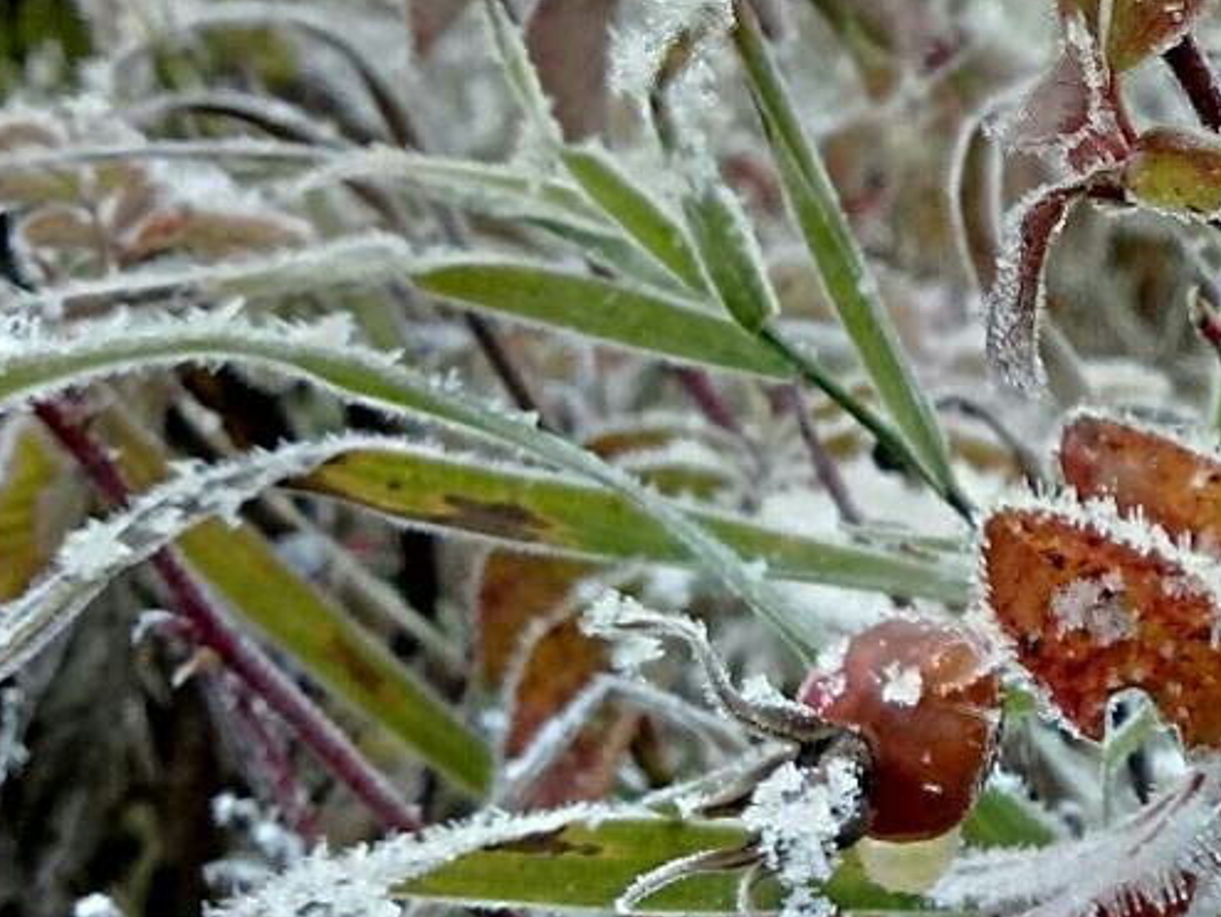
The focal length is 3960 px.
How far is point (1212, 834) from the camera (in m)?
0.305
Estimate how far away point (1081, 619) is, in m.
0.294
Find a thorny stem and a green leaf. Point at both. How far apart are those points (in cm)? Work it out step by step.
Thorny stem: pixel (191, 609), depth ≈ 45.1 cm
Green leaf: pixel (609, 520), depth ≈ 39.8 cm
Difference across the image ≈ 4.7 cm
Depth difference = 45.1 - 39.8 = 5.3 cm
Straight-line distance = sqrt(difference across the image^2 + depth difference^2) = sqrt(4.7^2 + 5.3^2) = 7.1 cm
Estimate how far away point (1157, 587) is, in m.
0.292
